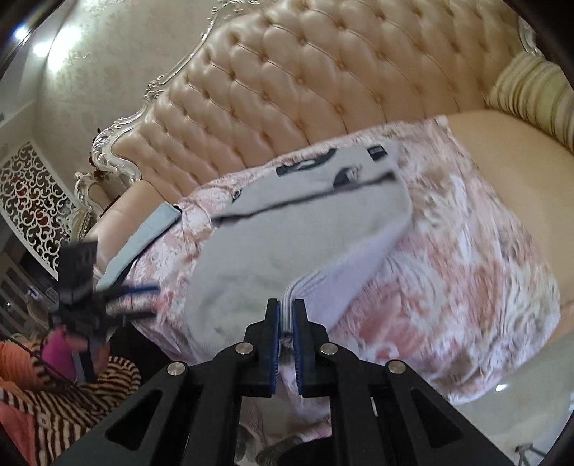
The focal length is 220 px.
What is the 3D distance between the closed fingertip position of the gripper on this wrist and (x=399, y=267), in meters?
0.137

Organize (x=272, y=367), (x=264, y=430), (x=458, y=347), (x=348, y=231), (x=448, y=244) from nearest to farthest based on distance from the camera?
(x=272, y=367) < (x=458, y=347) < (x=448, y=244) < (x=348, y=231) < (x=264, y=430)

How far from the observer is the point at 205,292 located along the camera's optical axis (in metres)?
0.301

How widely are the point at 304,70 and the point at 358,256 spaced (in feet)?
2.144

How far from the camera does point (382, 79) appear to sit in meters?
0.478

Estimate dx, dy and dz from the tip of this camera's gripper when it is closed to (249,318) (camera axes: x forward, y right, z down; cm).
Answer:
(10.9, -3.8, 4.4)

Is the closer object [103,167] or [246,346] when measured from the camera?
[246,346]

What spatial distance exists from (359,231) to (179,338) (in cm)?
33.6

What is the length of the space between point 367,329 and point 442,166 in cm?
28.2

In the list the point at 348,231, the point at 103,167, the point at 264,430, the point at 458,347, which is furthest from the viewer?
the point at 103,167

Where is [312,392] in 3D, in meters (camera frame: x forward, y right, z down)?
(0.065, 0.011, 0.052)

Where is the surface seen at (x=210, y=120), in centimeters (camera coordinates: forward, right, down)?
(71.7, -27.7, -48.2)

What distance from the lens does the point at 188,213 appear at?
628 mm

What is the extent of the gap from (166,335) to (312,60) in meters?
0.818

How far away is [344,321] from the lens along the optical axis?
0.200 metres

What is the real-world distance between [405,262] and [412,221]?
2.27 inches

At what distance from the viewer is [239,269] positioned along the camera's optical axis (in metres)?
0.296

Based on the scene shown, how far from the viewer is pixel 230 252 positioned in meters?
0.333

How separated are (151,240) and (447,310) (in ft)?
2.299

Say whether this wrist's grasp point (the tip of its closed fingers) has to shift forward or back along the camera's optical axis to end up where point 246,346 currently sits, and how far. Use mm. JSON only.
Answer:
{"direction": "back", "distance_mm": 50}

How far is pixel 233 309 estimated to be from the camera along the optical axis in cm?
25.9

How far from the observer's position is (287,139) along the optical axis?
708mm

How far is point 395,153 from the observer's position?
319 millimetres

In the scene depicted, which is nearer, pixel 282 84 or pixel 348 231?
pixel 348 231

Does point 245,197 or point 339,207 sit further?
point 245,197

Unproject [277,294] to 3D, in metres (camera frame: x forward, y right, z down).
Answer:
(0.240, -0.005, 0.052)

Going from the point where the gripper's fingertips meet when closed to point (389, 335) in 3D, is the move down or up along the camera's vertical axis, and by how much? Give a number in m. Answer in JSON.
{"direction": "down", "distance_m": 0.044}
